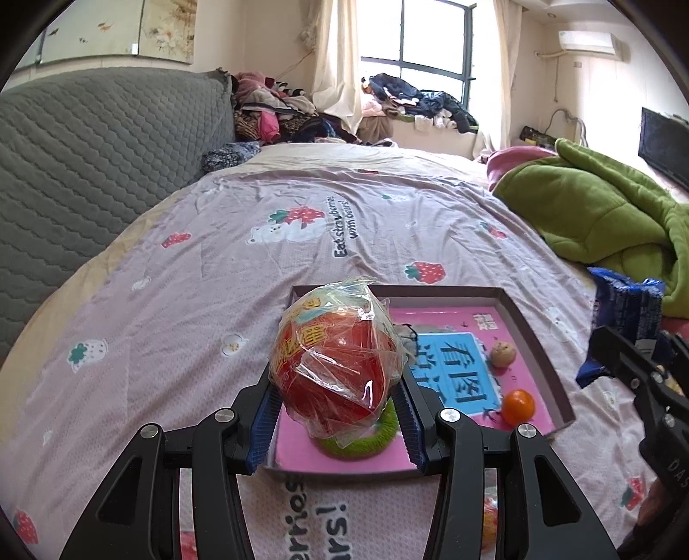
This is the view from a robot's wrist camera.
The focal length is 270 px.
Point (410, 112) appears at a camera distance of 2.24 m.
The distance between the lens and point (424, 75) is 2.34 m.
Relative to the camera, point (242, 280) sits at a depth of 0.38 m.
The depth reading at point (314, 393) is 0.08 m.
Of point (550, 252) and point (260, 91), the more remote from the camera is point (260, 91).
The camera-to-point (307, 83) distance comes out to 1.89 m.
